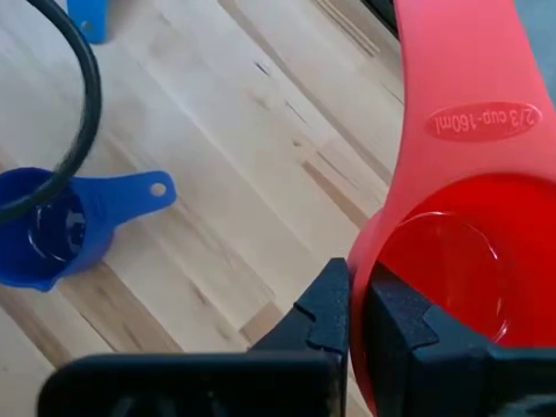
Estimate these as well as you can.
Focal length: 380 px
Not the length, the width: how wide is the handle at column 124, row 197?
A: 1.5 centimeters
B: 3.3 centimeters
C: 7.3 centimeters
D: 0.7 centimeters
B
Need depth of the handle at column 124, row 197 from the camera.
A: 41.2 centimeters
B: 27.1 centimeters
B
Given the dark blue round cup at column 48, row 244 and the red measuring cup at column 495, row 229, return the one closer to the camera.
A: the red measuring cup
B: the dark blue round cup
A
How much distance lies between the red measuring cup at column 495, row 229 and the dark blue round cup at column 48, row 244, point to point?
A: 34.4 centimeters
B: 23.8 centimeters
A
